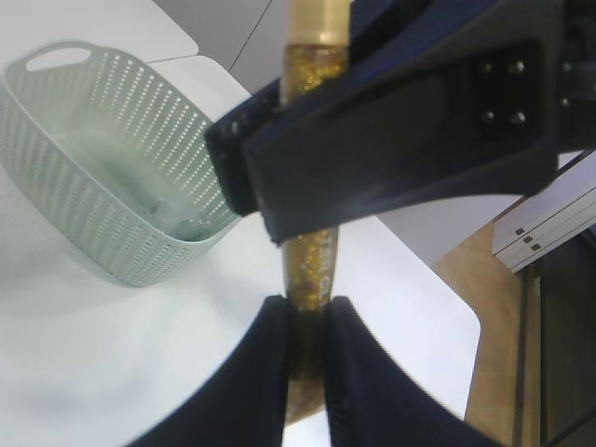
How far from the camera would you say the surface at (575, 183) is?
A. 2392mm
B. 19300mm
C. 4798mm
D. 9623mm
A.
Guess how far the surface at (426, 111) is from the lens.
A. 92mm
B. 185mm
A.
Is the surface at (572, 287) set back farther from the camera than the surface at (76, 283)?
A. Yes
B. No
A.
Which one is deeper in the image, the surface at (360, 250) or the surface at (173, 370)?
A. the surface at (360, 250)
B. the surface at (173, 370)
A.
Report the depth value at the surface at (170, 69).
A. 651mm
B. 425mm
C. 277mm
D. 996mm
A.
